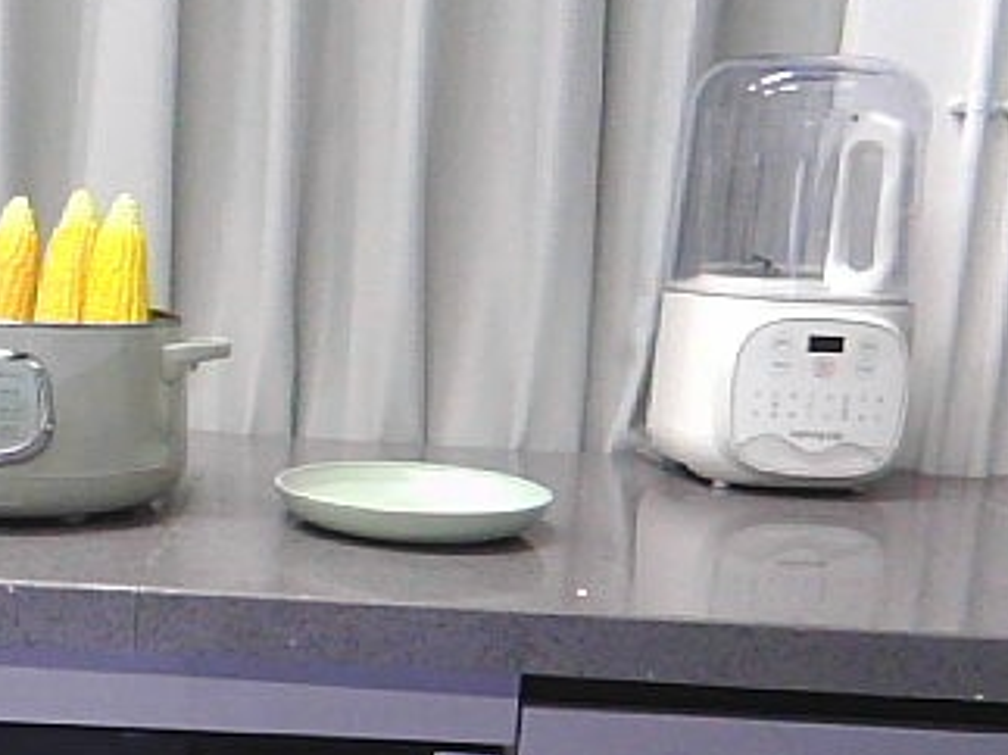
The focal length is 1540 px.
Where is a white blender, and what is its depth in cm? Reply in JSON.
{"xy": [784, 319], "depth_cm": 128.3}
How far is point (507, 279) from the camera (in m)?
1.493
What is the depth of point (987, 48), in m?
1.436
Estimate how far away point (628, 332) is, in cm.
149.5
